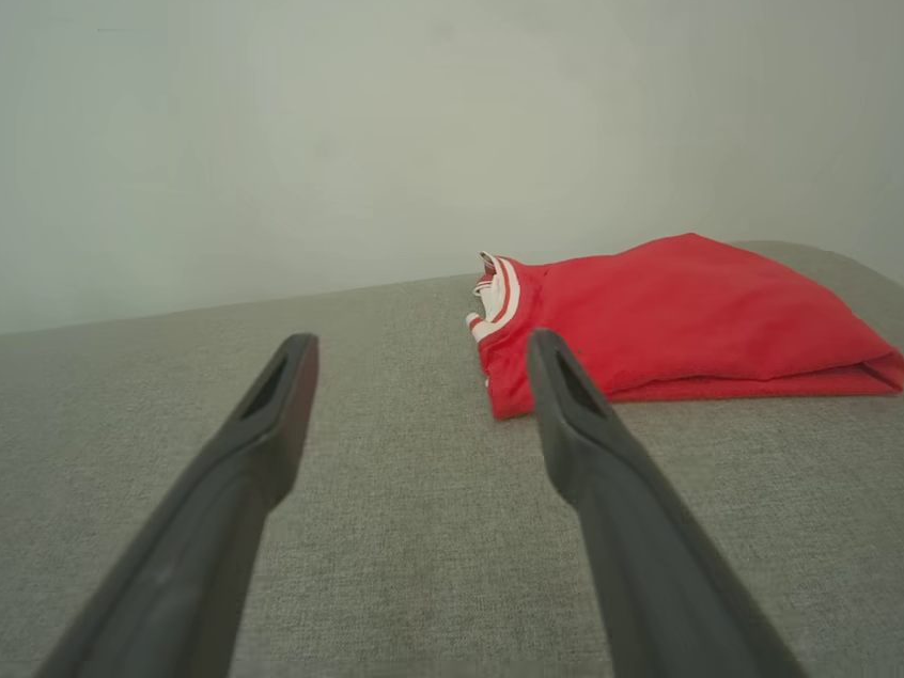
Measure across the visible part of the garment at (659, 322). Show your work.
Physical size ≈ 19.9 cm
Opposite edges: (472, 334), (848, 310)
Size in pixels = √((848 - 472)² + (334 - 310)²) = 377 px
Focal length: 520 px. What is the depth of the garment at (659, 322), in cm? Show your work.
Depth = focal length × physical size / size in pixels = 520 × 19.9 / 377 = 27.4 cm
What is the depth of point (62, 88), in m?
0.51
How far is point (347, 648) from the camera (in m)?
0.18
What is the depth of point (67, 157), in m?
0.54
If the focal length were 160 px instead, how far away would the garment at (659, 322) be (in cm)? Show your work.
Depth = focal length × physical size / size in pixels = 160 × 19.9 / 377 = 8.4 cm
